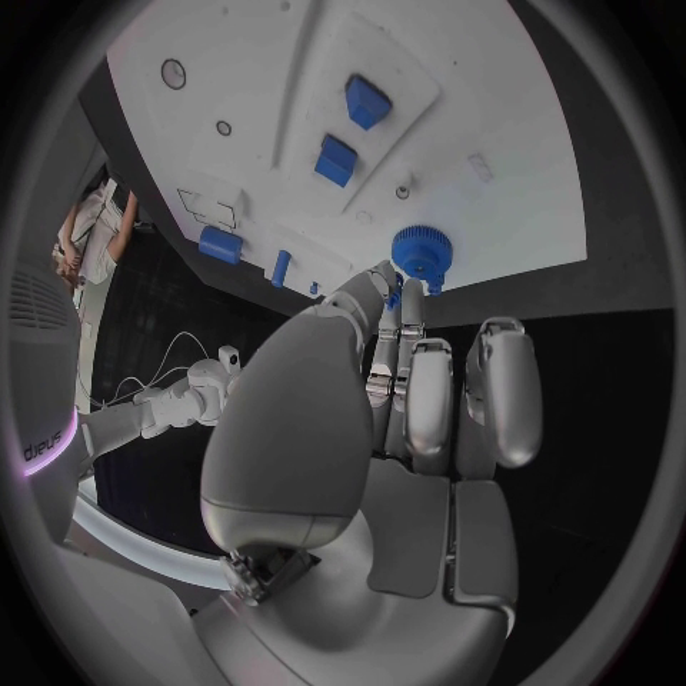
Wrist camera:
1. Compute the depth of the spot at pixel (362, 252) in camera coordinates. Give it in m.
About 0.211 metres
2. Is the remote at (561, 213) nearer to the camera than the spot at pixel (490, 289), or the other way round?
I can't find the remote in this picture.
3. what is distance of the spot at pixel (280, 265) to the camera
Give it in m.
About 0.218 metres
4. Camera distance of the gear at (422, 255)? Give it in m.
About 0.154 metres
